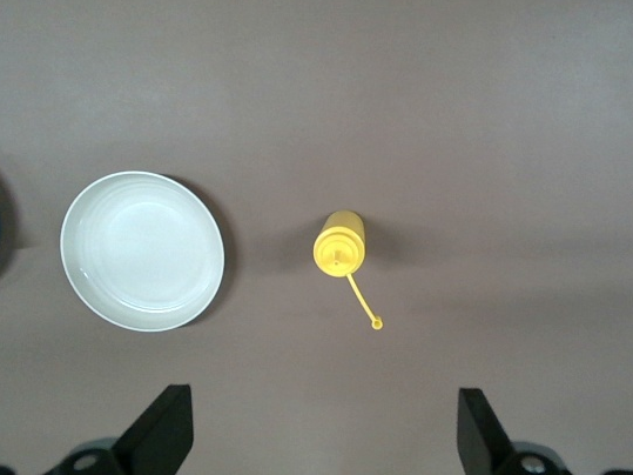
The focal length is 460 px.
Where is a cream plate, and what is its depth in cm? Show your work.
Position in the image: (142, 259)
Opposite edges: (61, 251), (223, 251)
Apparent span = 223 - 61 = 162 px
Physical span: about 19.8 cm
Depth = focal length * physical span / apparent span = 460 * 19.8 / 162 = 56.2 cm
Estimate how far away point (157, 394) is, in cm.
60.4
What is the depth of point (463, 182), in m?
0.54
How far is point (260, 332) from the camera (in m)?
0.58
